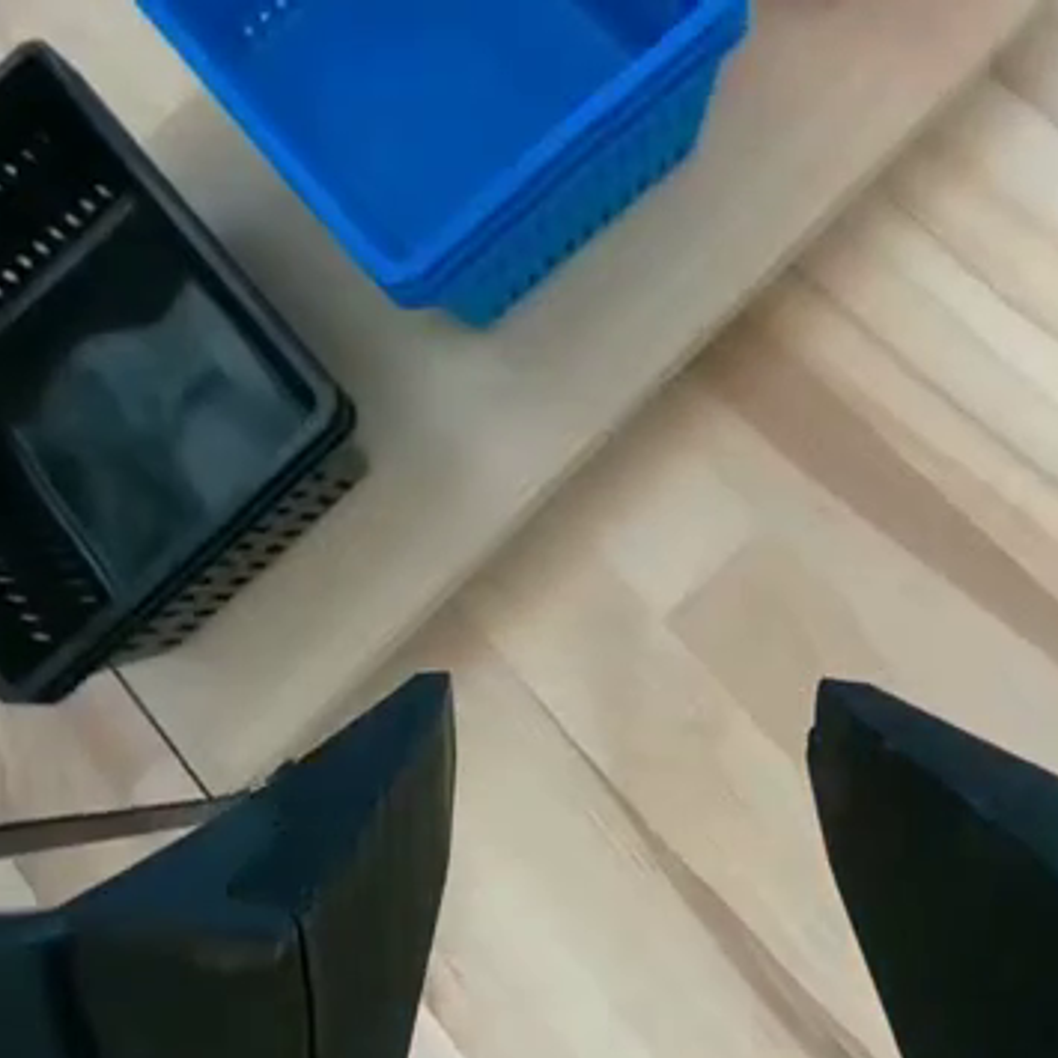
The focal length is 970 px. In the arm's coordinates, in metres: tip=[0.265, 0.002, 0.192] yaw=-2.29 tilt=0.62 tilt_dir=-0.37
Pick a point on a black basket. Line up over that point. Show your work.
Black basket: at (93, 421)
Where the gripper would land: (741, 742)
Offset right in the picture ~ -0.200 m
Offset up in the picture ~ 0.103 m
Picture right, in the arm's axes = (cos(yaw), sin(yaw)) = (cos(-2.29), sin(-2.29)) = (-0.659, -0.752)
Picture up, in the arm's axes = (-sin(yaw), cos(yaw)) = (0.752, -0.659)
Move = offset right * picture right + offset up * picture up = -0.200 * (-0.659, -0.752) + 0.103 * (0.752, -0.659) = (0.209, 0.083) m
New position = tip + move = (0.265, 0.002) + (0.209, 0.083) = (0.474, 0.085) m
Distance to move = sqrt(0.209**2 + 0.083**2) = 0.225 m
Lined up already (within 0.02 m)? 0.225 >= 0.02, so no
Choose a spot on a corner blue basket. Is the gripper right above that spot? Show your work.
Corner blue basket: at (472, 123)
Where the gripper would land: (741, 742)
Offset right in the picture ~ -0.074 m
Offset up in the picture ~ 0.196 m
Picture right, in the arm's axes = (cos(yaw), sin(yaw)) = (cos(-2.29), sin(-2.29)) = (-0.659, -0.752)
Picture up, in the arm's axes = (-sin(yaw), cos(yaw)) = (0.752, -0.659)
Move = offset right * picture right + offset up * picture up = -0.074 * (-0.659, -0.752) + 0.196 * (0.752, -0.659) = (0.196, -0.074) m
New position = tip + move = (0.265, 0.002) + (0.196, -0.074) = (0.461, -0.072) m
Distance to move = sqrt(0.196**2 + (-0.074)**2) = 0.210 m
Lined up (within 0.02 m)? 0.210 >= 0.02, so no
